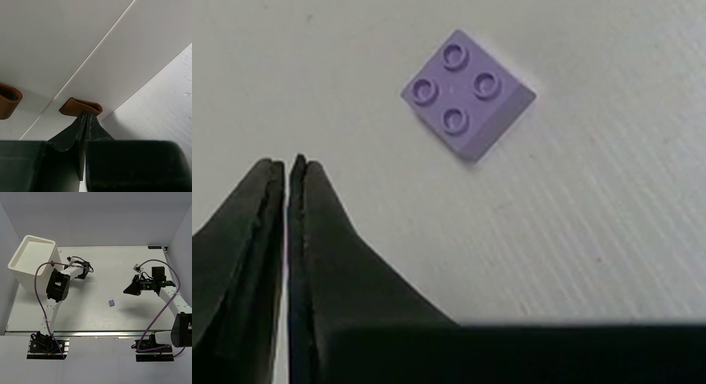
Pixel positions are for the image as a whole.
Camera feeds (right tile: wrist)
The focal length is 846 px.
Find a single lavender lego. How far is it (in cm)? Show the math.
Pixel: (465, 93)
Opposite edges: (429, 61), (505, 130)
Apparent size = √((505 - 429)² + (130 - 61)²) = 103 px
True size ≈ 3.5 cm
Depth = focal length × true size / apparent size = 846 × 3.5 / 103 = 28.7 cm
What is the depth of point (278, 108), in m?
0.346
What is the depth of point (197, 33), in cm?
37.8
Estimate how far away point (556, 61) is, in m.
0.291
